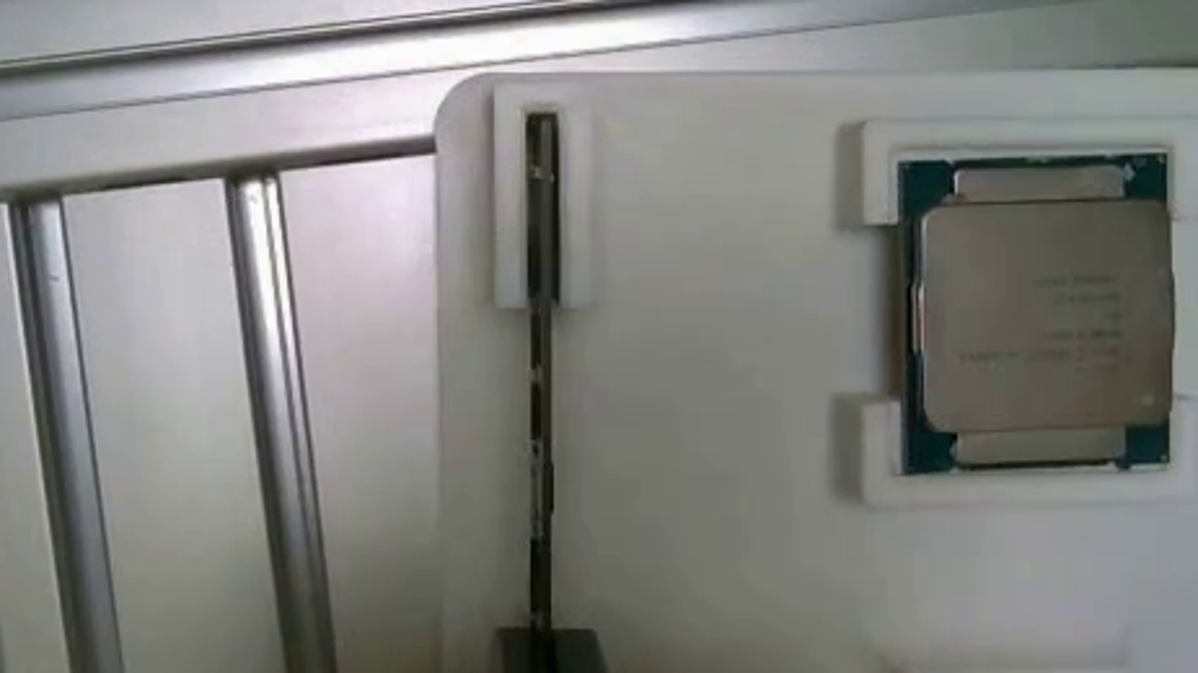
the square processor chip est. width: 44 mm
